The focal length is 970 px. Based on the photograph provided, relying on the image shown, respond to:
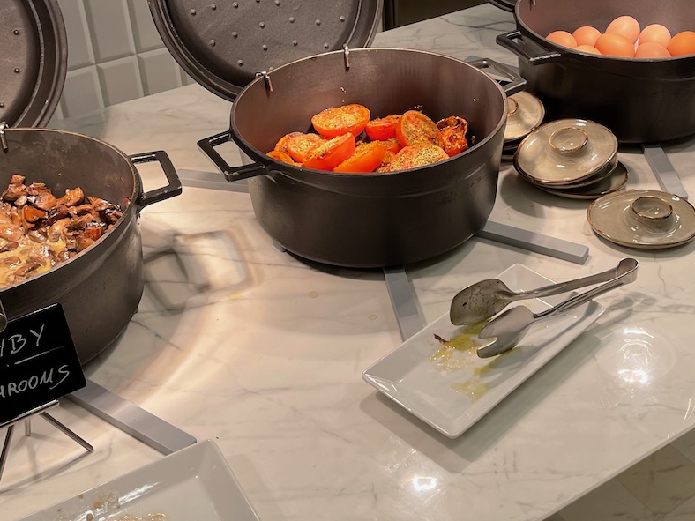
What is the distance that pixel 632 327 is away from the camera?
3.80ft

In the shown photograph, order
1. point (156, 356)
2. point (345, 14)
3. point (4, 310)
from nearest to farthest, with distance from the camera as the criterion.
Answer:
point (4, 310)
point (156, 356)
point (345, 14)

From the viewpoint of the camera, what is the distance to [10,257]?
45.0 inches

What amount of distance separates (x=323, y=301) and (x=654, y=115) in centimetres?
59

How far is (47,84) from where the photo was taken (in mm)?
1420

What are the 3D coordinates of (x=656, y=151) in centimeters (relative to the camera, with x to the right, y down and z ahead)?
(47, -17, 144)

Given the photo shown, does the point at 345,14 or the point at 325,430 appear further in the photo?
the point at 345,14

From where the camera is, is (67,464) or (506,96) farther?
(506,96)

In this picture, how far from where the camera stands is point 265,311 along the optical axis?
121 centimetres

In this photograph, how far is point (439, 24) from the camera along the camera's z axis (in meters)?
1.91

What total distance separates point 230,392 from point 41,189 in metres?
0.38

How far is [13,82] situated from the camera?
1.41 metres

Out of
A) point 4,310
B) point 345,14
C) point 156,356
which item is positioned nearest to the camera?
point 4,310

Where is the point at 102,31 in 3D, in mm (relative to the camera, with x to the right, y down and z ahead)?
(-566, -533, 2268)

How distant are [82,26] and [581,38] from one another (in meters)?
1.25

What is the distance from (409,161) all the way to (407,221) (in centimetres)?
9

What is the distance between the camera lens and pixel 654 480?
3.41 ft

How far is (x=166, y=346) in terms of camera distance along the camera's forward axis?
3.84 feet

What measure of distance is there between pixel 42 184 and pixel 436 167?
519 mm

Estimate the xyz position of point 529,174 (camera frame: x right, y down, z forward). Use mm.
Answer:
(258, -121, 1354)

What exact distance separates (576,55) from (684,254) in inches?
13.1

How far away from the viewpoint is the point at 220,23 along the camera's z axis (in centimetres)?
151

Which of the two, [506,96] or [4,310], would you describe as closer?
[4,310]
